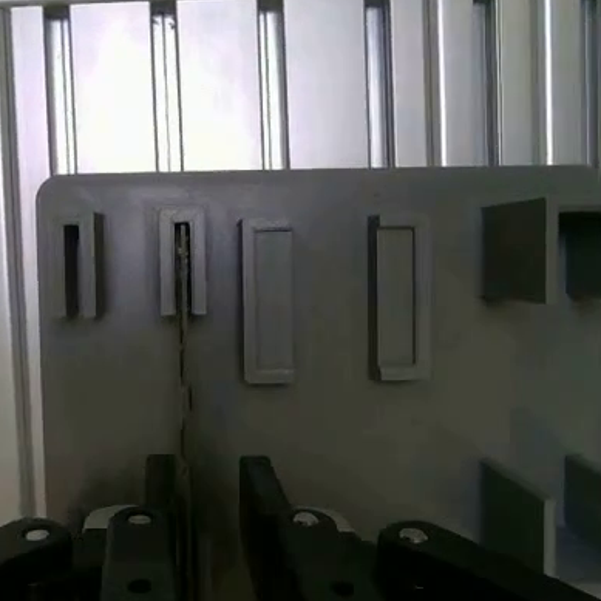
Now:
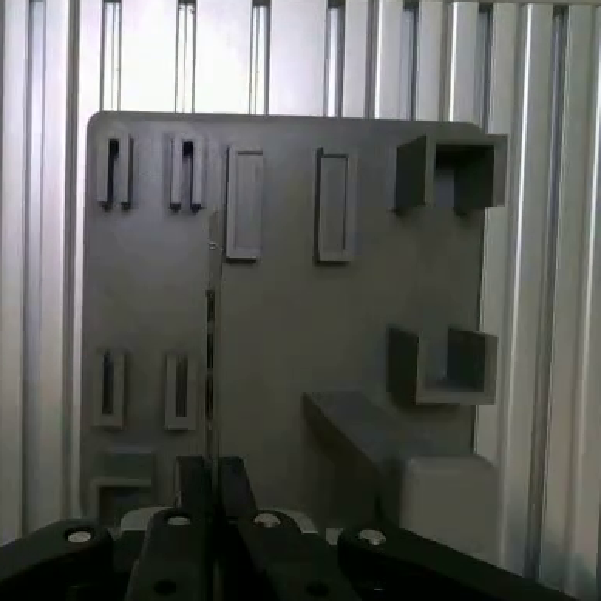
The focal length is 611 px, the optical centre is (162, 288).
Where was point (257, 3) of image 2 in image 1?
[263, 8]
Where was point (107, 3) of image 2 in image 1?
[51, 22]
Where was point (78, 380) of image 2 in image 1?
hidden
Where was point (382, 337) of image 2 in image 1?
[473, 477]
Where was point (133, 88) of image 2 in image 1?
[95, 141]
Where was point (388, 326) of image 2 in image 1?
[481, 463]
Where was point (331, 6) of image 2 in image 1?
[369, 6]
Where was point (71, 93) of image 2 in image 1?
[9, 152]
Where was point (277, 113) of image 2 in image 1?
[304, 166]
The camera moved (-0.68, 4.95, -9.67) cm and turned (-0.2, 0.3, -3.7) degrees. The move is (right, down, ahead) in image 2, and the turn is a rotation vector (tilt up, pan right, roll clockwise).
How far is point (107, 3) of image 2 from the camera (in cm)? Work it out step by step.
Same point in image 1: (51, 22)
Lens distortion: small
Without the rotation = (51, 22) rotated by (0.2, -0.3, 3.7) degrees = (65, 12)
Shift in x = 65 - 107 = -42 px
Pixels from centre = 65 - 162 = -97 px
Depth = (focal length * move right - pixels from centre * move ahead) / shift = (611 * (-0.68) - (-97) * (-9.67)) / (-42) = (-415.48 - 937.99) / (-42) = -1353.47 / (-42) = 32.2 cm
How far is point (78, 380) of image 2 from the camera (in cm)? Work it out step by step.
Same point in image 1: hidden, so can't triangulate
Estimated depth ≈ 32.6 cm
